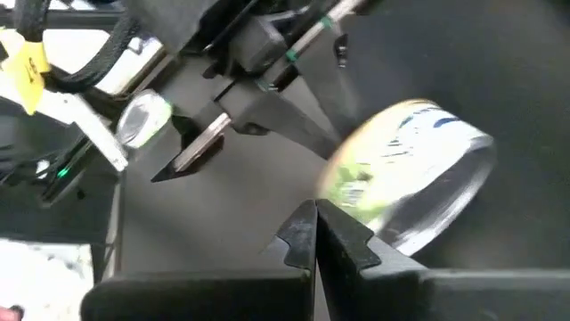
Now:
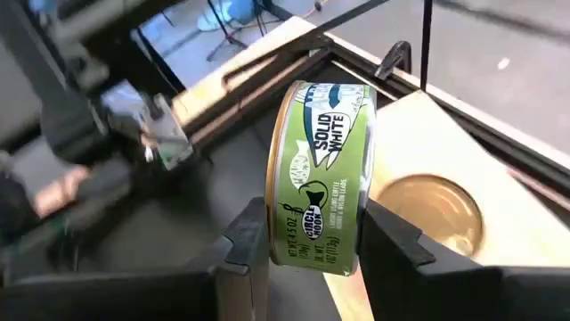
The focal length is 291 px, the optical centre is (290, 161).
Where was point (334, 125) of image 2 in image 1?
moved
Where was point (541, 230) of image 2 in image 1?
out of view
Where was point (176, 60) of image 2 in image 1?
out of view
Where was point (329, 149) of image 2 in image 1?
moved
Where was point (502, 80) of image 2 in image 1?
out of view
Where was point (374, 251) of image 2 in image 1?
on the gripper
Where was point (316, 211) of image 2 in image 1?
moved
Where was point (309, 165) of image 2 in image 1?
moved
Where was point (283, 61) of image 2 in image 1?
out of view
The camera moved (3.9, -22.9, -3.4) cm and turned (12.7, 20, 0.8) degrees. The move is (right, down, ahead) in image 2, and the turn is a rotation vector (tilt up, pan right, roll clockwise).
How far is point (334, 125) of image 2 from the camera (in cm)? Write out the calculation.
Match in image 1: it moved, so can't triangulate
Depth by eye ≈ 9.3 cm
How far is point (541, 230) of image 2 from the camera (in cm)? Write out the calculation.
Match in image 1: out of view, so can't triangulate
Depth by eye ≈ 24.2 cm
